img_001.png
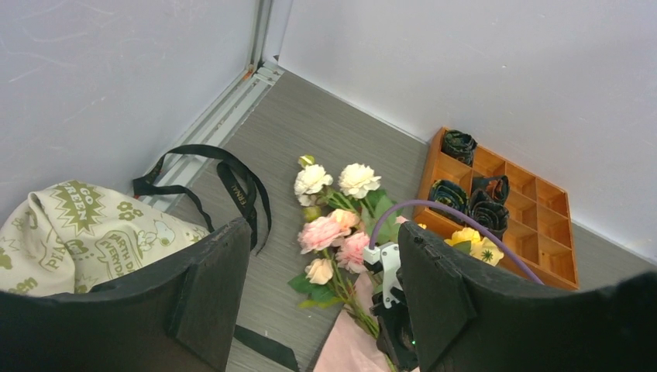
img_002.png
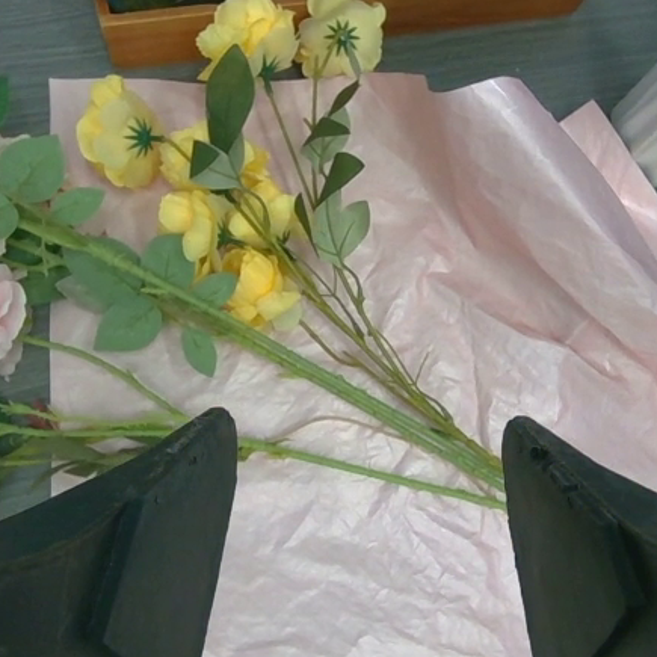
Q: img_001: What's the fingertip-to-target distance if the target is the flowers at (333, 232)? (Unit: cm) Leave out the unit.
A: 37.7
